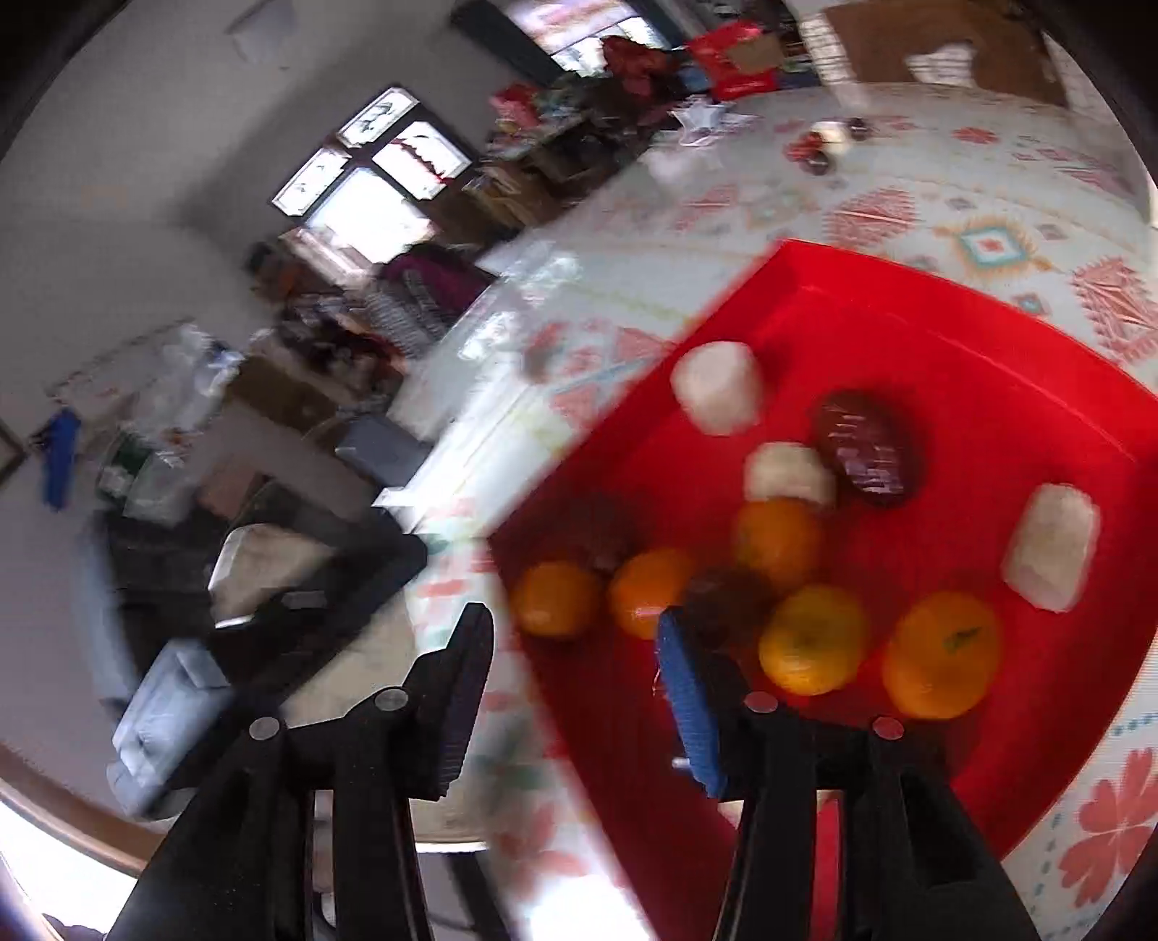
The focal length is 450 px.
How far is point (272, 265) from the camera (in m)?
3.176
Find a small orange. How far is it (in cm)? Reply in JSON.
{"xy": [653, 580], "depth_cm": 14.9}
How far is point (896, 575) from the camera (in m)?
0.118
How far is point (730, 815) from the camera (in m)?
0.111
